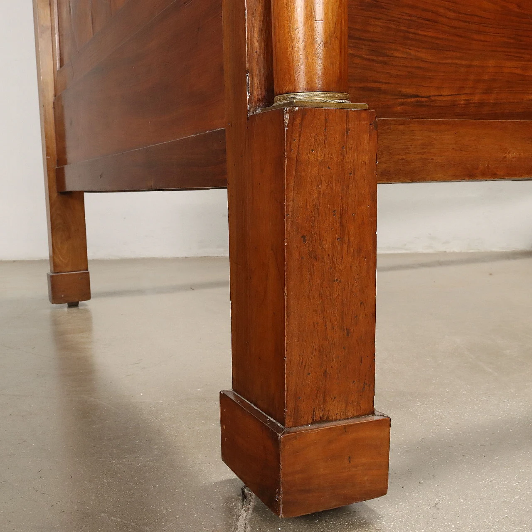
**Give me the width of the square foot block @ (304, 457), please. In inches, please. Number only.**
3.2

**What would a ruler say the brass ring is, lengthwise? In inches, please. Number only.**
2.5

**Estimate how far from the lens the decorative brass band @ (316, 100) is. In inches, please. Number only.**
30.1

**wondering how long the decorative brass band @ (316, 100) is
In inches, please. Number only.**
3.1

